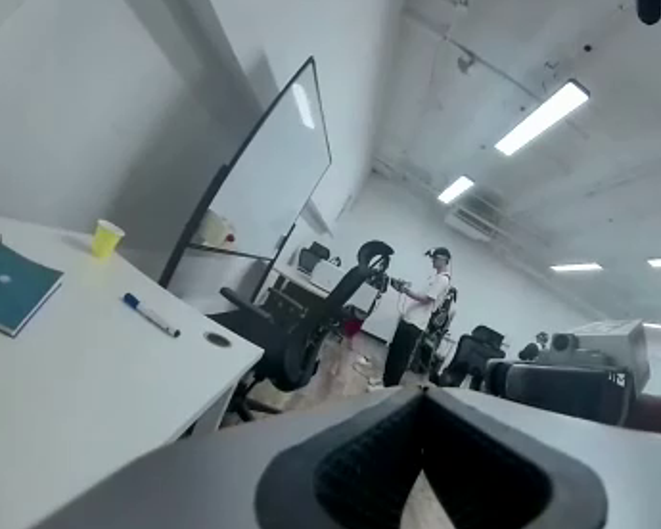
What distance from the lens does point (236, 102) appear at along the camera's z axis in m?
1.251

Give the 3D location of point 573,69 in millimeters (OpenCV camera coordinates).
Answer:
(1730, -1514, 1400)

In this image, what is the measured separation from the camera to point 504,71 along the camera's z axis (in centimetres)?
184.4

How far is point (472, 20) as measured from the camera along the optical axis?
156.9 cm

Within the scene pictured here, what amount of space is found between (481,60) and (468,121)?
1149 mm

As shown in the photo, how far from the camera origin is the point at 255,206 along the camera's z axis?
1.415 m

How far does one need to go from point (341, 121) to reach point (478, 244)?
3611mm

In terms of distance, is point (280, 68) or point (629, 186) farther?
point (629, 186)

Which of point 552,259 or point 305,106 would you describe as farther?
point 552,259

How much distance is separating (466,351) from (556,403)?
2689mm

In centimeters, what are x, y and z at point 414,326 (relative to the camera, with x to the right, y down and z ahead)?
(85.9, 66.8, 292.8)

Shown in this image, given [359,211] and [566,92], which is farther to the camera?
[359,211]

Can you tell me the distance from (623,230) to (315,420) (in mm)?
4654

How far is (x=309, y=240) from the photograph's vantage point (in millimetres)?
4259

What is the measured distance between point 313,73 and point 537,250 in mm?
5015

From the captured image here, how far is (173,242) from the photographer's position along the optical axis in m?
1.448

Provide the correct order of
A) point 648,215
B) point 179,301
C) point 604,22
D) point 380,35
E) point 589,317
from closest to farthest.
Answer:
point 179,301 < point 604,22 < point 380,35 < point 648,215 < point 589,317

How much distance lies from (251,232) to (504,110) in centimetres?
255.6

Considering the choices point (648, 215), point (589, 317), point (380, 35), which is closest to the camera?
point (380, 35)

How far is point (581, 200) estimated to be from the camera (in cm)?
271.3

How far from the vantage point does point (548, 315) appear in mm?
4289

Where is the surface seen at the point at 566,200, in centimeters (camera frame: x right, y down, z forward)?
(303.5, -85.5, 291.0)

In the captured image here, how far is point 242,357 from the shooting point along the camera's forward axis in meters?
0.621
